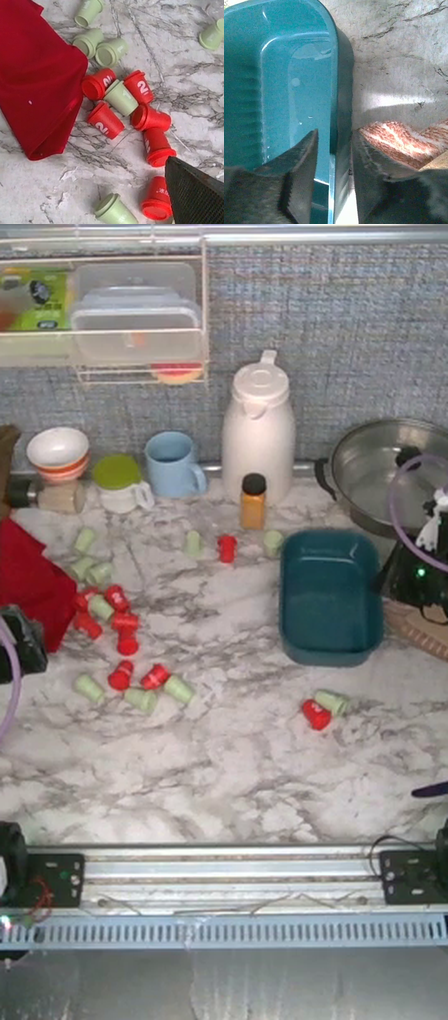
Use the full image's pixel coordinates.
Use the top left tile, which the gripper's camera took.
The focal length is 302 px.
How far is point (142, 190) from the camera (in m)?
0.363
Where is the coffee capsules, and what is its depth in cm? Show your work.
Location: (121, 98)
Opposite edges: (108, 87), (135, 109)
Span in the image = √((135 − 108)² + (109 − 87)²) = 35 px
Real span ≈ 4.4 cm
Distance from the camera = focal length × real span ÷ span in the image = 302 × 4.4 ÷ 35 = 38.0 cm
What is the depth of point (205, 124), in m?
0.416
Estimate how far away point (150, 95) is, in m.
0.394
